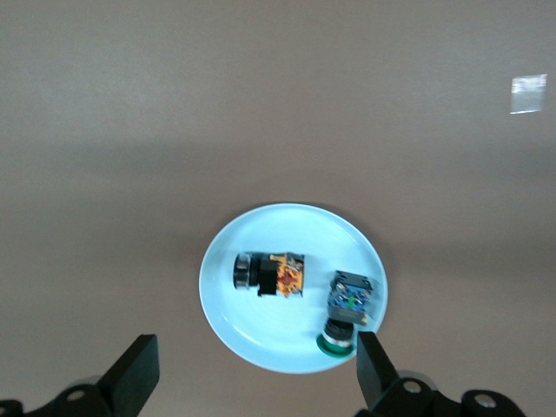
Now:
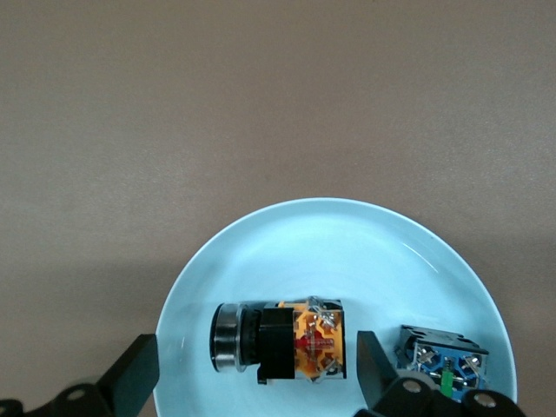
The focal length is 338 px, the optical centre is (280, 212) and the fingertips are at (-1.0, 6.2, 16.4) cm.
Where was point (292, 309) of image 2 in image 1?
[277, 262]
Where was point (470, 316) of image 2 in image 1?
[371, 269]
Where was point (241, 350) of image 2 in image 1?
[249, 280]
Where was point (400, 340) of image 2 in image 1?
[333, 279]
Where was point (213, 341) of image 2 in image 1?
[235, 275]
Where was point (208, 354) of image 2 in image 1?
[229, 278]
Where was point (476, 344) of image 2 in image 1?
[370, 284]
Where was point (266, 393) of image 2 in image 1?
[261, 302]
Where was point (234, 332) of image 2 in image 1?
[246, 270]
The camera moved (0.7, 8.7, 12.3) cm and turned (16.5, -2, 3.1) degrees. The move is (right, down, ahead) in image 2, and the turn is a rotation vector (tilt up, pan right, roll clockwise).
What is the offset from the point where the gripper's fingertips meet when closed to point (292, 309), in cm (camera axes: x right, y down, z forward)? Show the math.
In image 1: (277, 262)
Lens distortion: small
Without the rotation = (277, 262) rotated by (-16.5, 2, -3.1) degrees = (295, 369)
Parallax in y = 369 − 309 = 60 px
Pixels from centre = 369 − 212 = 157 px
Depth = (focal length × move down − pixels from centre × move ahead) ÷ parallax = (338 × 8.7 − 157 × 12.3) ÷ 60 = (2940.6 − 1931.1) ÷ 60 = 1009.5 ÷ 60 = 16.8 cm
Right of the camera = (x − centre x) × depth ÷ focal length = (292 − 280) × 16.8 ÷ 338 = 0.6 cm
Down from the camera = (y − centre y) × depth ÷ focal length = (309 − 212) × 16.8 ÷ 338 = 4.8 cm
Offset = (right, down, depth) − fingertips = (0.6, 4.8, 16.8) − (-1.0, 6.2, 16.4) = (1.6, -1.4, 0.4) cm
Between the fingers? maybe
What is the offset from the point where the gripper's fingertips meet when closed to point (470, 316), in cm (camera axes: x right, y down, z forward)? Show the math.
In image 1: (371, 269)
Lens distortion: small
Without the rotation = (371, 269) rotated by (-16.5, 2, -3.1) degrees = (399, 372)
Parallax in x = 399 − 470 = -71 px
Pixels from centre = 399 − 280 = 119 px
Depth = (focal length × move right − pixels from centre × move ahead) ÷ parallax = (338 × 0.7 − 119 × 12.3) ÷ (-71) = (236.6 − 1463.7) ÷ (-71) = -1227.1 ÷ (-71) = 17.3 cm
Right of the camera ≈ 9.9 cm
Down from the camera ≈ 5.4 cm
Offset = (right, down, depth) − fingertips = (9.9, 5.4, 17.3) − (-1.0, 6.2, 16.4) = (10.9, -0.8, 0.9) cm
Between the fingers? no
